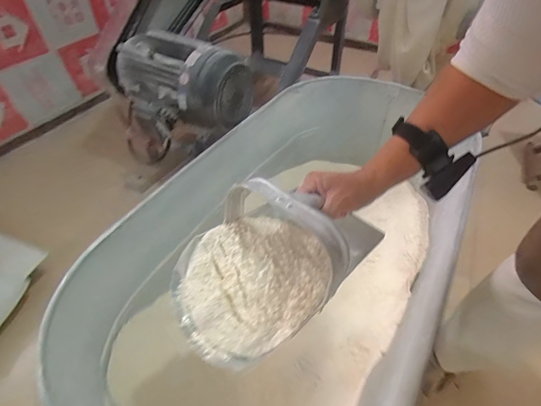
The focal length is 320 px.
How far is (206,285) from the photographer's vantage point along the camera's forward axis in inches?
14.67

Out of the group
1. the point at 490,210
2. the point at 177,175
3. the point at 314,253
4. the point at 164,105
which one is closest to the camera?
the point at 314,253

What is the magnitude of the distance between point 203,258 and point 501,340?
0.652 m

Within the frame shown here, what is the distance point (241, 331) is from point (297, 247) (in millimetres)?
140

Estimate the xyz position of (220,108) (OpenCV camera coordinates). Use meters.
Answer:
(-0.151, -0.286, 0.981)

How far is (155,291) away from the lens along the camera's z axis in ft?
2.489

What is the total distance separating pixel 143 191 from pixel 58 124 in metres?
0.721

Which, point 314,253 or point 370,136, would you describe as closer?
point 314,253

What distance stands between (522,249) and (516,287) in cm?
7.2

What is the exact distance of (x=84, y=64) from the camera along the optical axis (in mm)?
1589

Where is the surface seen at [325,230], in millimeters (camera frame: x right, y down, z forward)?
(57, 29, 328)

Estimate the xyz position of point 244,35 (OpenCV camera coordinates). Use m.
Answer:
(-0.199, -1.316, 2.537)

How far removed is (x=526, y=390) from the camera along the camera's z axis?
2.239 feet

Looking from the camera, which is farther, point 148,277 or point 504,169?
point 504,169

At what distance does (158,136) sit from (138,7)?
0.459 metres

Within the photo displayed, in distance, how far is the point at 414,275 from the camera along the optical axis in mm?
773

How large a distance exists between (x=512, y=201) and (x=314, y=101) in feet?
3.087

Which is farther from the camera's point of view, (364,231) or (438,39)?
(438,39)

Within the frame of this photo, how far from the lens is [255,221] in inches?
17.93

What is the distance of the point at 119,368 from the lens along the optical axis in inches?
26.42

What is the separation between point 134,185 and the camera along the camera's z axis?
1273 millimetres

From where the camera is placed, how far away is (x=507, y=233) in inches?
47.17

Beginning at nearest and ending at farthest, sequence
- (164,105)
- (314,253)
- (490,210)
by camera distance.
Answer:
(314,253) < (164,105) < (490,210)
